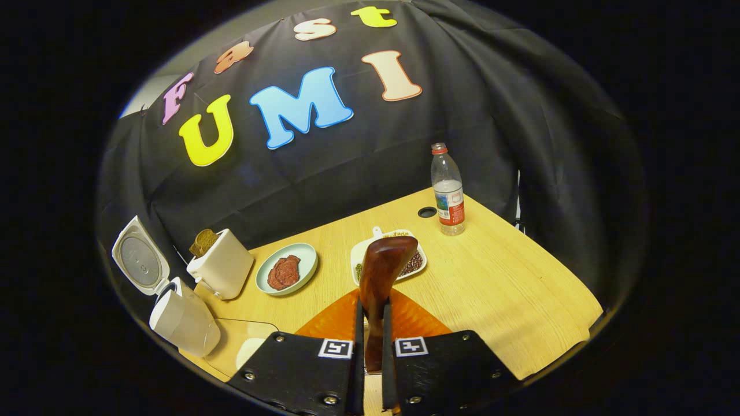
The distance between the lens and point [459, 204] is 0.34 m.
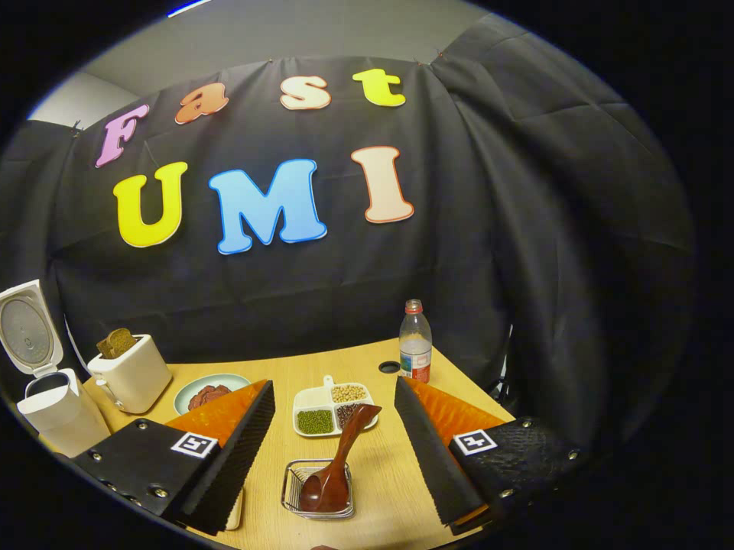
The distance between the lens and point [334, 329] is 0.79 m.
